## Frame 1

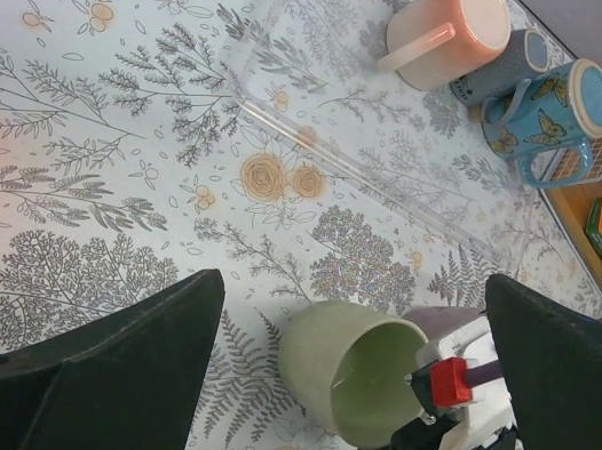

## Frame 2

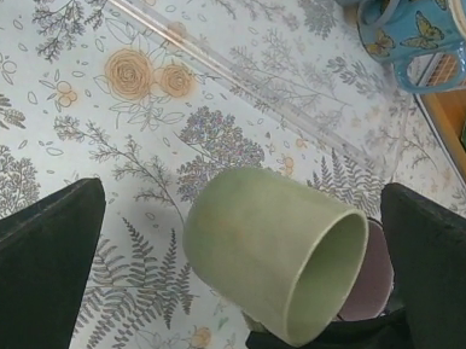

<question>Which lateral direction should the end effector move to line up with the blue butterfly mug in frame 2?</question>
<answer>right</answer>
